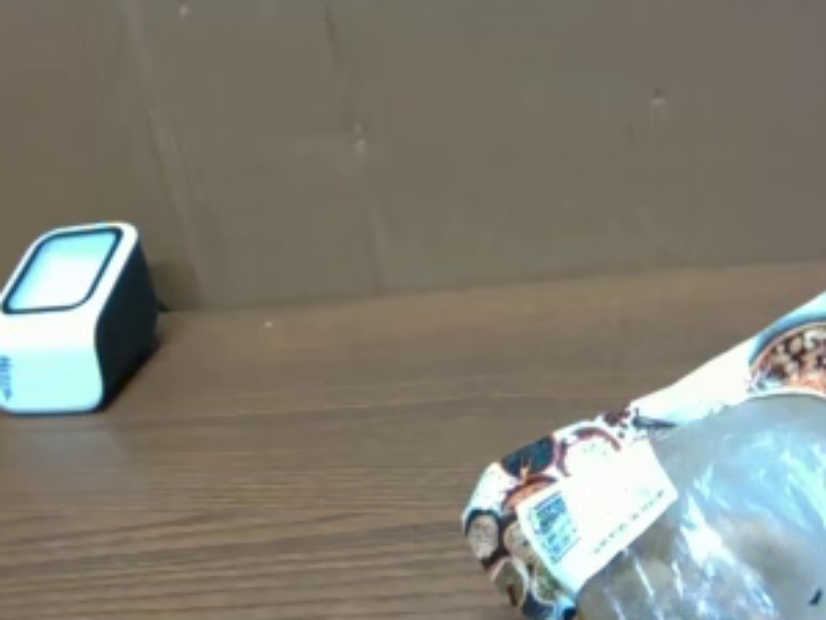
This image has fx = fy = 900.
Along its longest axis, the white barcode label seen at [590, 511] measures 4.7cm.
Straight-line distance, the printed snack packet seen at [695, 519] to the white barcode label seen at [590, 511]: 3.4cm.
The range from the camera to the white barcode label seen at [590, 511] is 27.6cm.
